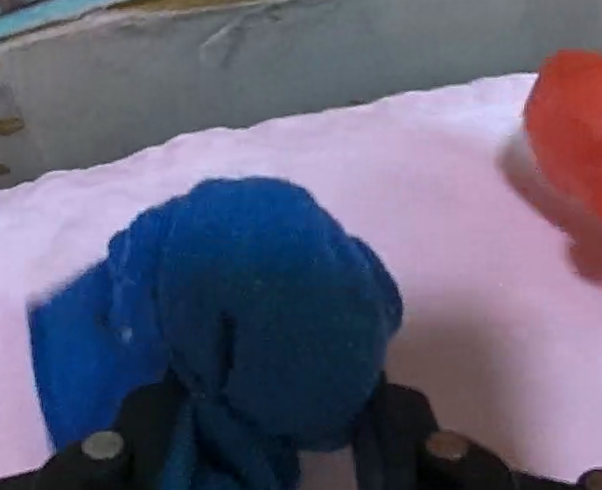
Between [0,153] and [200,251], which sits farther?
[0,153]

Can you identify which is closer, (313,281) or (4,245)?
(313,281)

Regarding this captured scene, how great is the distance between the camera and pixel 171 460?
79 mm

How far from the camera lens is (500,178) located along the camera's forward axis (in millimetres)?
176

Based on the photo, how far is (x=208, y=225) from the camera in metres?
0.098

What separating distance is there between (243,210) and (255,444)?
0.043 m

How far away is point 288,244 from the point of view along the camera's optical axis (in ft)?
0.315

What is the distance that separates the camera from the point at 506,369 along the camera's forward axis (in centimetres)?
13.6

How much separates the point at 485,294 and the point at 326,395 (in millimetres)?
79

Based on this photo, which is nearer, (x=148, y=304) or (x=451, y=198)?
(x=148, y=304)

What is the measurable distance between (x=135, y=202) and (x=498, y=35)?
23.0 centimetres

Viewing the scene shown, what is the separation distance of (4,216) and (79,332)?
8.4cm

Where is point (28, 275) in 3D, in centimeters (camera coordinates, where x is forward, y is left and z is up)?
(15.3, 8.5, -1.1)

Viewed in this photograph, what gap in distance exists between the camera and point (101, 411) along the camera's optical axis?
3.98 inches

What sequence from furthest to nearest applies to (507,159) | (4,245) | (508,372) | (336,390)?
(507,159) → (4,245) → (508,372) → (336,390)

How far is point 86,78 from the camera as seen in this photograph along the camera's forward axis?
22.4cm

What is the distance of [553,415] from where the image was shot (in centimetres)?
12.8

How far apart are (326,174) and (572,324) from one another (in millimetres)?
93

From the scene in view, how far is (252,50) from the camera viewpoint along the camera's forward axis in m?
0.242

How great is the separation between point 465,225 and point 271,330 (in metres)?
0.096

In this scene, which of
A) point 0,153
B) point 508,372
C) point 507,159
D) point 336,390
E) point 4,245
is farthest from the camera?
point 0,153

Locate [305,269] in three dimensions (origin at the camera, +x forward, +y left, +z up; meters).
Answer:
(0.094, -0.001, -0.004)

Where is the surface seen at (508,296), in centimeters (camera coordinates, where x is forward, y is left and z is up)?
(15.0, -6.1, -1.6)
